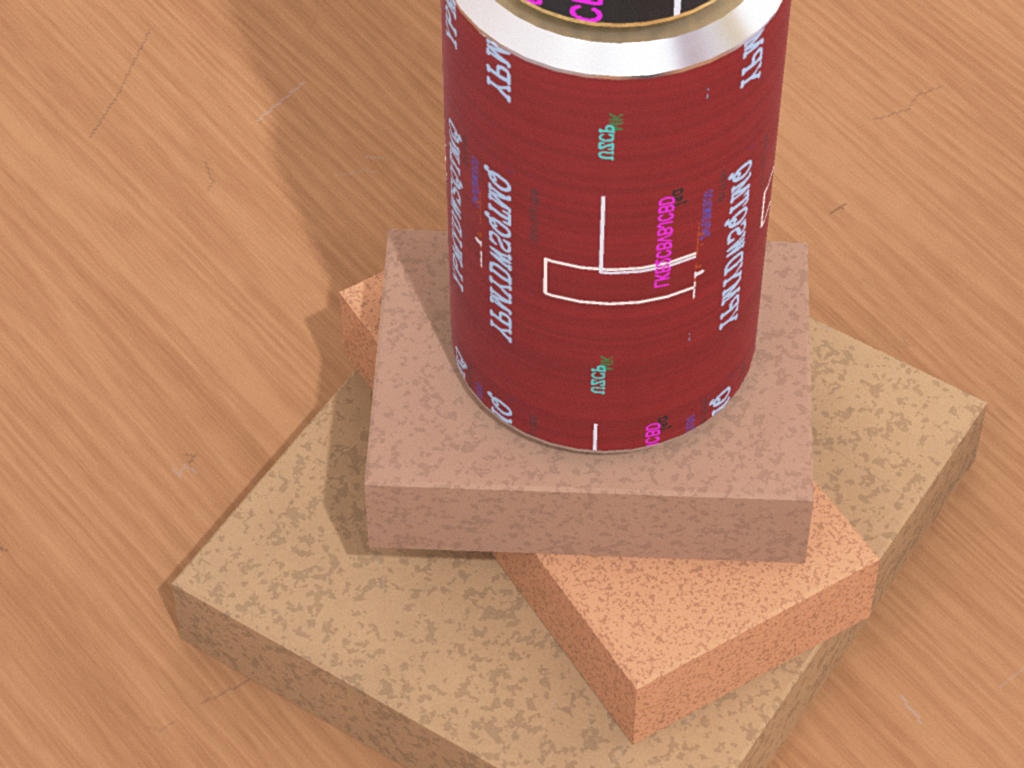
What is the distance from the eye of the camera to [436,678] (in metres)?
0.63

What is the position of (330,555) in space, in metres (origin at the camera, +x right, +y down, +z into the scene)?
(-0.041, 0.039, 0.650)

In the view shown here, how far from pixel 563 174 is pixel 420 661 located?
0.14 meters

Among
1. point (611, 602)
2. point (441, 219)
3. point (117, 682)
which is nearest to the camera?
point (611, 602)

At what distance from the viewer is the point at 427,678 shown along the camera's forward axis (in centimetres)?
63.0

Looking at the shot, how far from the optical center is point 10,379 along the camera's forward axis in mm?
712

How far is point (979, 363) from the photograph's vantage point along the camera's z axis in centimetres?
71.5

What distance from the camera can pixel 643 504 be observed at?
604 mm

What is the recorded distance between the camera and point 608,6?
1.651 feet

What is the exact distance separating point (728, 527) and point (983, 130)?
0.20m

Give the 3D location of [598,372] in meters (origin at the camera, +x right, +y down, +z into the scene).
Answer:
(0.018, -0.002, 0.580)

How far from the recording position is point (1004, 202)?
2.451ft

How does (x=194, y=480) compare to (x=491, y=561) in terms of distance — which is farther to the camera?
(x=194, y=480)

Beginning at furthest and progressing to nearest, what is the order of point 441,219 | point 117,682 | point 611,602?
point 441,219 → point 117,682 → point 611,602

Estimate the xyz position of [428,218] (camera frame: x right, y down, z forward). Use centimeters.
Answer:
(-2.2, -4.3, 74.4)

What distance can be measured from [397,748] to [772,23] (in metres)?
0.20

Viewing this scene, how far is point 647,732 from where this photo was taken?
0.62 meters

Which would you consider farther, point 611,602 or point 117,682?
point 117,682

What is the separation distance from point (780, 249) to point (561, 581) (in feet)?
0.30

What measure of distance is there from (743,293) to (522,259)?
51mm

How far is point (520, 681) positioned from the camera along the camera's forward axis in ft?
2.06

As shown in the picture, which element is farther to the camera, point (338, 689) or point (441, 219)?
point (441, 219)

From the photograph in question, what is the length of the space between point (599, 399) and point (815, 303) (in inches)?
6.04
